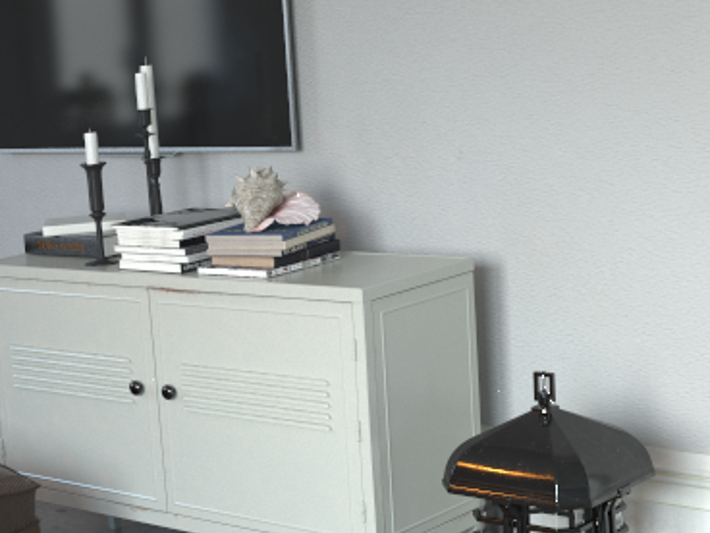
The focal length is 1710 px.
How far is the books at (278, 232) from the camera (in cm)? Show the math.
Edge pixels: (214, 244), (333, 226)
Real size ≈ 25.6 cm
Apparent size = √((333 − 214)² + (244 − 226)²) = 120 px
Distance from the camera = focal length × real size / apparent size = 1710 × 25.6 / 120 = 364.8 cm
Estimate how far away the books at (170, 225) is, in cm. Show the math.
Edge pixels: (119, 235), (239, 216)
Real size ≈ 26.9 cm
Apparent size = √((239 − 119)² + (235 − 216)²) = 121 px
Distance from the camera = focal length × real size / apparent size = 1710 × 26.9 / 121 = 380.2 cm
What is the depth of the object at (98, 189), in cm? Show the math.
Edge pixels: (95, 132), (103, 265)
Real size ≈ 30.4 cm
Apparent size = √((103 − 95)² + (265 − 132)²) = 133 px
Distance from the camera = focal length × real size / apparent size = 1710 × 30.4 / 133 = 390.9 cm
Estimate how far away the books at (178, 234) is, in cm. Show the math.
Edge pixels: (118, 236), (241, 226)
Real size ≈ 27.5 cm
Apparent size = √((241 − 118)² + (236 − 226)²) = 123 px
Distance from the camera = focal length × real size / apparent size = 1710 × 27.5 / 123 = 382.3 cm
